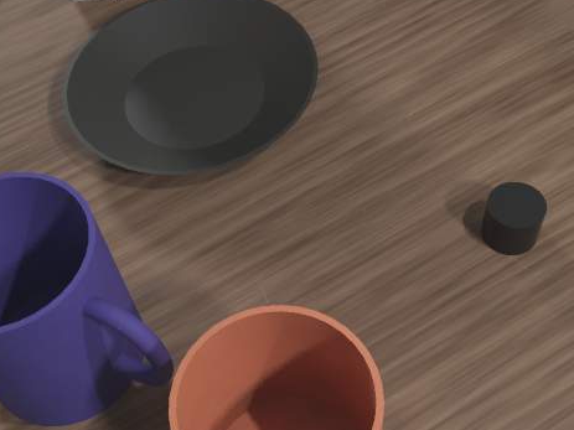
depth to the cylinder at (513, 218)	17 in
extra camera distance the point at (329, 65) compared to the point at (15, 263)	5 in
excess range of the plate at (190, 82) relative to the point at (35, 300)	4 in
